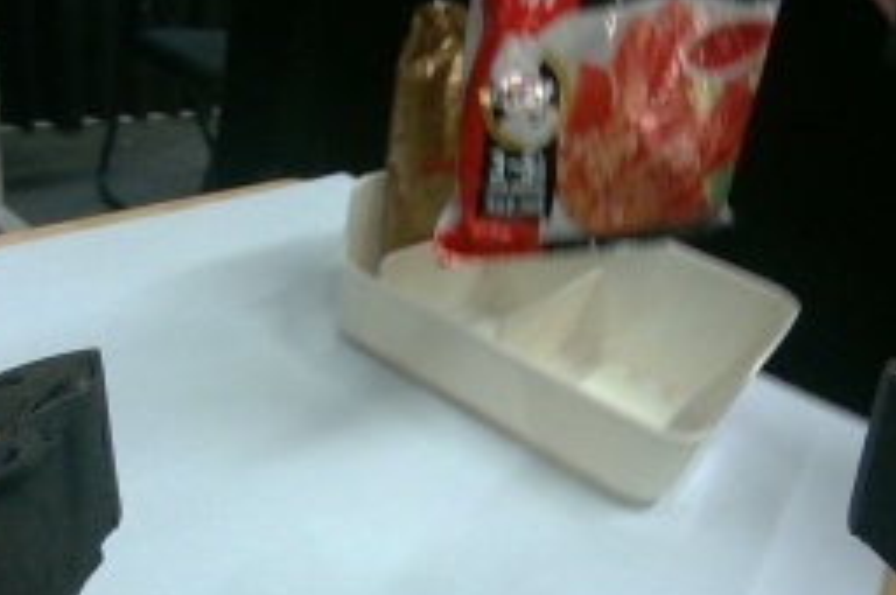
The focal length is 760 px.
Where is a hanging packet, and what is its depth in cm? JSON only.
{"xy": [617, 96], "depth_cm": 31.1}
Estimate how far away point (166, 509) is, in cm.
31.7
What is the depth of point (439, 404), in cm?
42.5
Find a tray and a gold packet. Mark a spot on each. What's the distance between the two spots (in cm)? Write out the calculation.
Tray: pixel (512, 411), depth ≈ 40.1 cm
Gold packet: pixel (425, 110), depth ≈ 42.4 cm
Offset in the image plane ≈ 17.3 cm
Depth offset = 42.4 − 40.1 = 2.3 cm
Straight-line distance = √(offset in the image plane² + depth offset²) = √(17.3² + 2.3²) = 17.5 cm
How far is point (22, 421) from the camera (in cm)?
7.1
